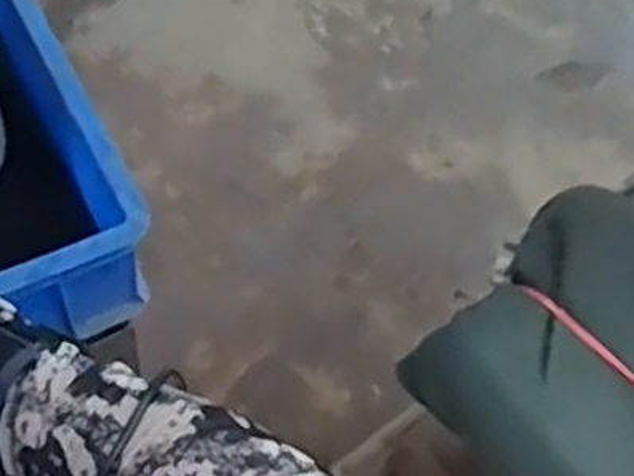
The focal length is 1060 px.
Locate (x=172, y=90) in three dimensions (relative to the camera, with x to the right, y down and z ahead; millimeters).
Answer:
(-229, -233, 1647)

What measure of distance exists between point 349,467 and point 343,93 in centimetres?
82.6

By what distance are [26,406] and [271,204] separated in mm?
1170

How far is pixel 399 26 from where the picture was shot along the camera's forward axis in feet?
5.685

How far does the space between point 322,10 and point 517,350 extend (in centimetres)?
107.8

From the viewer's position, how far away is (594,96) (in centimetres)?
169.3

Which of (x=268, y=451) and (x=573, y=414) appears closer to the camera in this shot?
(x=268, y=451)

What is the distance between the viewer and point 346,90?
167.3 cm

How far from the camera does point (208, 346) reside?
1480 millimetres

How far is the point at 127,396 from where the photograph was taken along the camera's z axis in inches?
15.61

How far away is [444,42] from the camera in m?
1.730

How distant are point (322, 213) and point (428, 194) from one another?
16.2 centimetres

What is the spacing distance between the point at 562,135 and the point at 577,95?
8.0 centimetres

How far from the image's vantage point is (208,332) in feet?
4.891

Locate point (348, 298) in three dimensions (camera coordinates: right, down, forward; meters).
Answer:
(0.039, 0.084, 1.535)

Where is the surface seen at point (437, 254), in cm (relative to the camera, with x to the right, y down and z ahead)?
(16.7, 2.0, 157.2)

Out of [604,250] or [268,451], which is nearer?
[268,451]

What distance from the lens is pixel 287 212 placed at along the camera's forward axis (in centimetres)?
156.9

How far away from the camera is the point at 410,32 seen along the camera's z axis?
68.21 inches

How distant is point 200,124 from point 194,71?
119 mm
